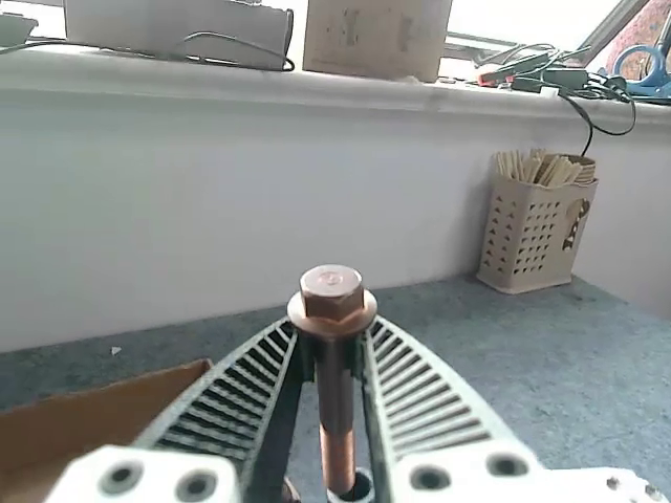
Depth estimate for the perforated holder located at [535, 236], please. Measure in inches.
25 inches
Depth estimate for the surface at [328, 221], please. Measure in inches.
22 inches
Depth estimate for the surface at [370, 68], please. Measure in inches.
20 inches
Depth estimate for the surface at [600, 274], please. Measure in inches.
34 inches
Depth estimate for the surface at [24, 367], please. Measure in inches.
17 inches
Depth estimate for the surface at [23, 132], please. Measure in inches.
15 inches
